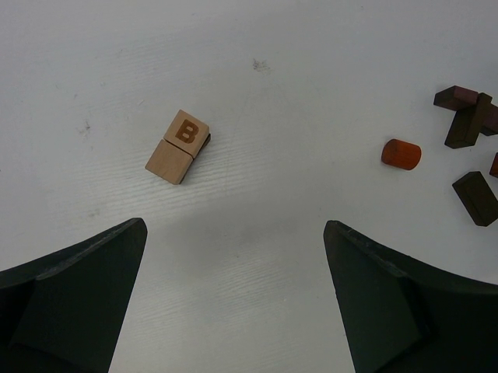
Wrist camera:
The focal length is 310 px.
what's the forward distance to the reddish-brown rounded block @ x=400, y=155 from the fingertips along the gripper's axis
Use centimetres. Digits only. 15.3
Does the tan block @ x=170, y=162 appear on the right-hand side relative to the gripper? No
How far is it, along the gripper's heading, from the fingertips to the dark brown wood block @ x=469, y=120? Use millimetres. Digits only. 191
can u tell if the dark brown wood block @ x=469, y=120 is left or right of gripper right
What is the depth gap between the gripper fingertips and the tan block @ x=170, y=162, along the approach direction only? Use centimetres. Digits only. 10.4
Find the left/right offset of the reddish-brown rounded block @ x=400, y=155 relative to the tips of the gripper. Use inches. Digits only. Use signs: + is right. 6.6
